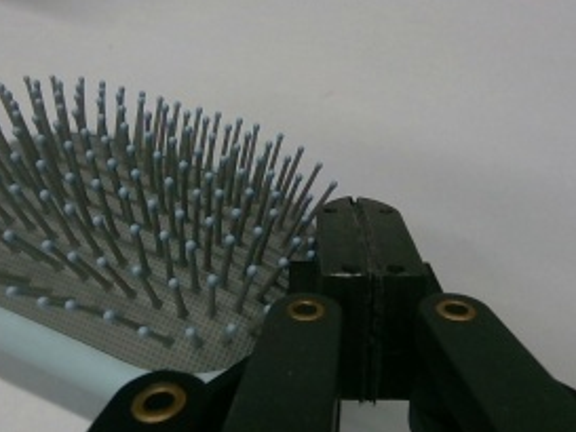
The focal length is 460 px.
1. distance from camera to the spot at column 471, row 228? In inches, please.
5.5
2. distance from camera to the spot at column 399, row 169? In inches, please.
6.1
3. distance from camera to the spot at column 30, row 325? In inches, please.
3.7
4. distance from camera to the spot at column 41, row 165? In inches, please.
3.9
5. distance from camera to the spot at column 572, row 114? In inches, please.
6.6
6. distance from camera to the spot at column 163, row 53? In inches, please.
7.8
